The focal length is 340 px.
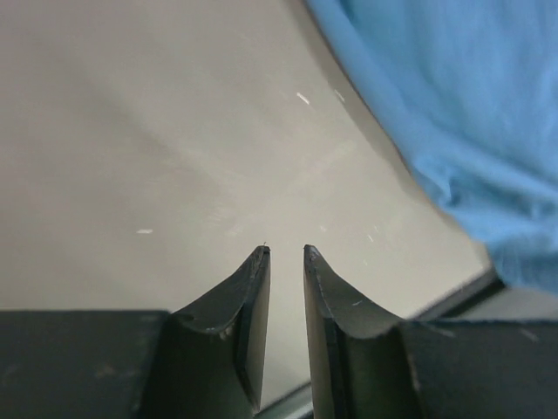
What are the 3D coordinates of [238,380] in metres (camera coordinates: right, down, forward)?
(-0.008, 0.030, 0.060)

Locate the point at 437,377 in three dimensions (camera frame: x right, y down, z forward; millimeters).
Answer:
(14, 15, 30)

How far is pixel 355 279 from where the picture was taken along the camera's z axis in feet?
0.91

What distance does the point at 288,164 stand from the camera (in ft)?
0.69

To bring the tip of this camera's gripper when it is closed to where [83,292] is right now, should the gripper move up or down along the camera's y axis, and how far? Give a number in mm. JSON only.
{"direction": "down", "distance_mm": 39}

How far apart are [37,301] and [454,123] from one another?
0.30 m

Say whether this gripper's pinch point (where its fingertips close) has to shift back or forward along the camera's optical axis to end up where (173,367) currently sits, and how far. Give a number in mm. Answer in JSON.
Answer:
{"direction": "back", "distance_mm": 112}

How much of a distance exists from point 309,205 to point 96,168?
0.13 meters

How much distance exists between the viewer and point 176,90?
0.18 m

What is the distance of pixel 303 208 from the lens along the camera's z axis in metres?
0.23

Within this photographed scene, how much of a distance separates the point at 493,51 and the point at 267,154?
139 mm

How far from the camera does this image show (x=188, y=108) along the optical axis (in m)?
0.18

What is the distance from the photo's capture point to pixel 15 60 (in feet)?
0.53

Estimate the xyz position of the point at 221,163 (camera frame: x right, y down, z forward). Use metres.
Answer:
(-0.037, -0.028, 0.204)

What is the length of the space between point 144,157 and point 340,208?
129 millimetres

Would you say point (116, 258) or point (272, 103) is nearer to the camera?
point (272, 103)

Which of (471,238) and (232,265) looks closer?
(232,265)

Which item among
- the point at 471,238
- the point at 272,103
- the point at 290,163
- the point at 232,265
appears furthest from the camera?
the point at 471,238

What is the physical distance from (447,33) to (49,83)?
0.674 feet

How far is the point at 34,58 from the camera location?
0.16 metres

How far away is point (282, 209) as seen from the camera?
229 millimetres

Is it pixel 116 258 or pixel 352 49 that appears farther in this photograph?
pixel 116 258

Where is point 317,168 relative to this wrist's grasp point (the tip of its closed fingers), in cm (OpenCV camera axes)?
(2.1, -4.5, 6.7)

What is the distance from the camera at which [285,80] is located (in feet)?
0.60

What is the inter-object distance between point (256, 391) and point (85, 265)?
188mm

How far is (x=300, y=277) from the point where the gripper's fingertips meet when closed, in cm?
12.0

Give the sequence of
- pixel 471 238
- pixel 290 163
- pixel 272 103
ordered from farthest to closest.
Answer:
pixel 471 238
pixel 290 163
pixel 272 103
